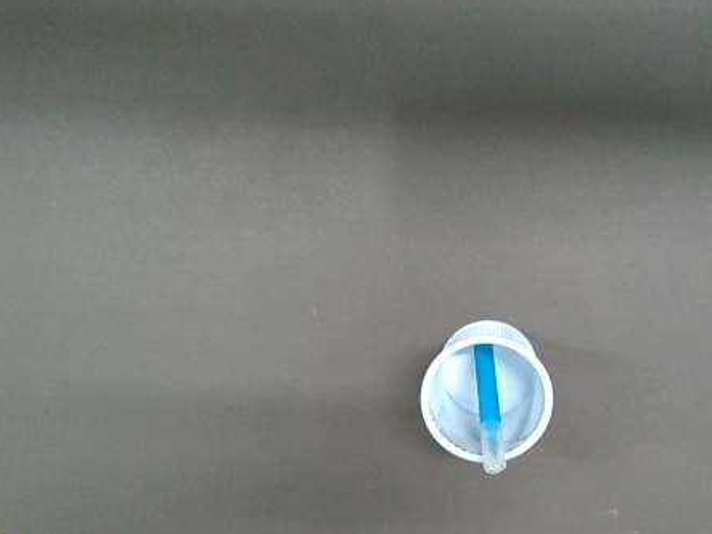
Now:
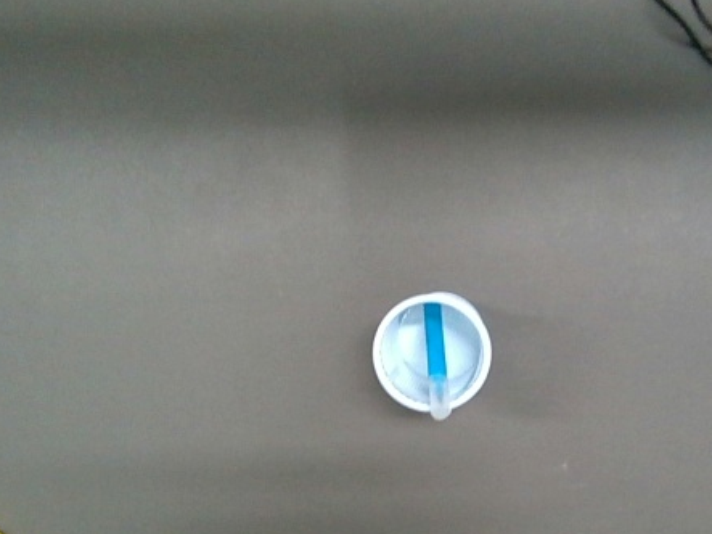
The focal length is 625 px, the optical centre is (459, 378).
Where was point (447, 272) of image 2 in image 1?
[500, 299]
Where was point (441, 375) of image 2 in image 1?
[494, 422]
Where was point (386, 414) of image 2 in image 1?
[425, 447]
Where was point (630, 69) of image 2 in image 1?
out of view
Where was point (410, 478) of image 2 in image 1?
[448, 516]
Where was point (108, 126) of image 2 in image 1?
[129, 118]
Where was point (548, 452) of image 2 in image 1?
[599, 497]
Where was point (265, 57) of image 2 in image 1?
[308, 48]
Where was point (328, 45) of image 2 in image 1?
[379, 38]
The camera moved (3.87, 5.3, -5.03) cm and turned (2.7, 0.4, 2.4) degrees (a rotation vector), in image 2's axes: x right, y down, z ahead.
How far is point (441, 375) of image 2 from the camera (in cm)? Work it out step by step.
Match in image 1: (494, 422)
Lens distortion: small
With the camera's turn undone = (494, 422) rotated by (-2.7, -0.4, -2.4) degrees = (492, 450)
Parallax in y = 450 - 375 = 75 px
Pixels from centre = 450 - 378 = 72 px
Depth = (focal length * move down - pixels from centre * move ahead) / parallax = (625 * 5.3 - 72 * (-5.03)) / 75 = (3312.5 - (-362.16)) / 75 = 3674.66 / 75 = 49.0 cm
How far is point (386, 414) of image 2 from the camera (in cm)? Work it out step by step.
Match in image 1: (425, 447)
Lens distortion: small
With the camera's turn undone = (425, 447) rotated by (-2.7, -0.4, -2.4) degrees = (424, 478)
Parallax in y = 478 - 414 = 64 px
Pixels from centre = 478 - 378 = 100 px
Depth = (focal length * move down - pixels from centre * move ahead) / parallax = (625 * 5.3 - 100 * (-5.03)) / 64 = (3312.5 - (-503)) / 64 = 3815.5 / 64 = 59.6 cm
